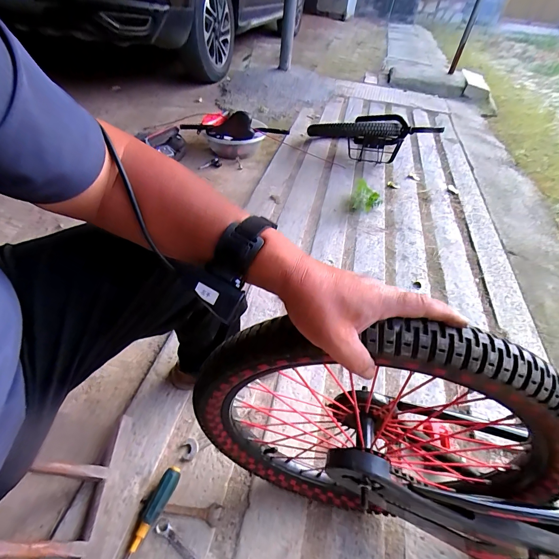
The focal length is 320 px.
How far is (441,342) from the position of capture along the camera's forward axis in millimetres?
279

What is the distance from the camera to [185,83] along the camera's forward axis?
2413 mm

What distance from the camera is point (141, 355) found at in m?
0.84

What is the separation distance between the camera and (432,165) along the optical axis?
5.036 ft

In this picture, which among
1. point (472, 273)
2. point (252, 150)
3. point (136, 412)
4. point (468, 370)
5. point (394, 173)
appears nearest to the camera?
point (468, 370)

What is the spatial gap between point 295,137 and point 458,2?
1.31 meters

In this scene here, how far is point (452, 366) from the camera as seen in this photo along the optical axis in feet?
0.92

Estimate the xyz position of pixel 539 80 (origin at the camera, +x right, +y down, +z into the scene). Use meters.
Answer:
(1.710, -1.309, 2.088)

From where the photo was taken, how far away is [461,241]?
3.765 ft

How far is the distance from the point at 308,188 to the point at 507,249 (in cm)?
81.6

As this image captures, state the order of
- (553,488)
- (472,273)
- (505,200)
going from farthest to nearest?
(505,200) → (472,273) → (553,488)

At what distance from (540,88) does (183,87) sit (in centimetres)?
243.4

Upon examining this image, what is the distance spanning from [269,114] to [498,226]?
186.3cm

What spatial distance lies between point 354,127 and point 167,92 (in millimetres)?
1612

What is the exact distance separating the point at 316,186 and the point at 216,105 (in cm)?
160.0

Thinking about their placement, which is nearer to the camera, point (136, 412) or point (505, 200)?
point (136, 412)

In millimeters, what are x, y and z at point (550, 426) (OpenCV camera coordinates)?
(265, 144, 310)

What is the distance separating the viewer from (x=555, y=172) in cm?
154.0

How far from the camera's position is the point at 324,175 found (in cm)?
154.7

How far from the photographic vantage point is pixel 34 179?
23.5 centimetres

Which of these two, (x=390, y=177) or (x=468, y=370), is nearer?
(x=468, y=370)

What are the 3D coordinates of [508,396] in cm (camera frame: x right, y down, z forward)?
(21.5, 11.0, 29.7)

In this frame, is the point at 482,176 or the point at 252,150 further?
the point at 252,150
